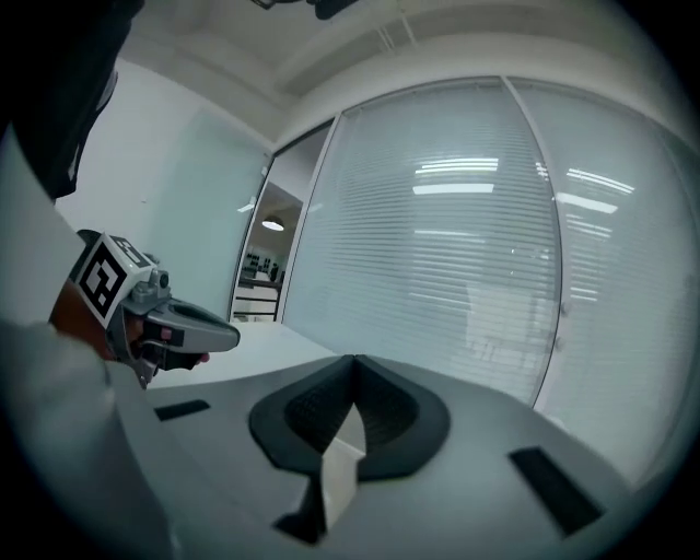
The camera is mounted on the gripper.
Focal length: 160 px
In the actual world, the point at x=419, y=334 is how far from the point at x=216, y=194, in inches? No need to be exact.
69 inches
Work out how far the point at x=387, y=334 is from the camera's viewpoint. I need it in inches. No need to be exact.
21 inches
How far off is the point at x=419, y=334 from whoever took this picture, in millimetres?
480 millimetres
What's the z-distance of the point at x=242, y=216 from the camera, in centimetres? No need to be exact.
132 centimetres
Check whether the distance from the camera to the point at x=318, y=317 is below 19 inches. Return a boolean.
false
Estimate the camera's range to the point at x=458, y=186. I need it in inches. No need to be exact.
19 inches
